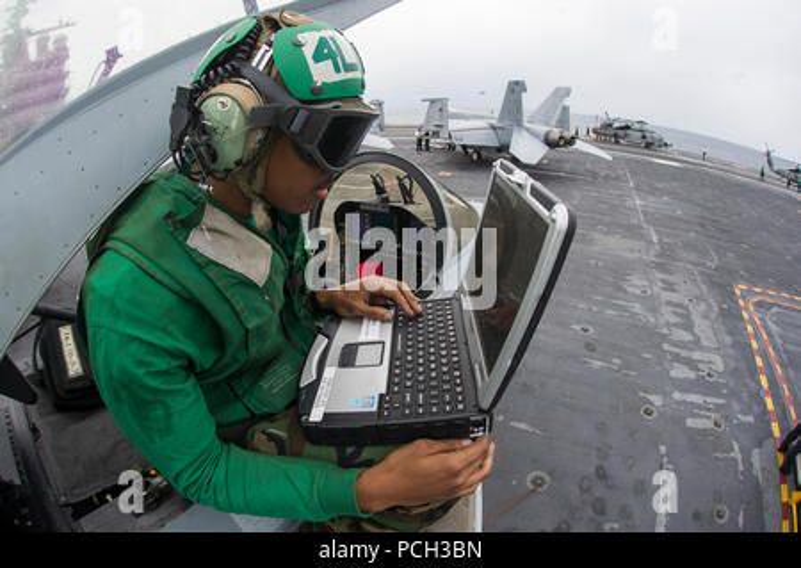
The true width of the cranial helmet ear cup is 0.074 m.
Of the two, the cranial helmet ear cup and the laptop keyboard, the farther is the laptop keyboard.
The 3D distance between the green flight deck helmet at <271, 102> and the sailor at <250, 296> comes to 0.276 m.
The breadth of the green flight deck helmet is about 0.237 m.
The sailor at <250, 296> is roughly 0.458 m across.
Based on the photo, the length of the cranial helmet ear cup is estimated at 0.111 m.
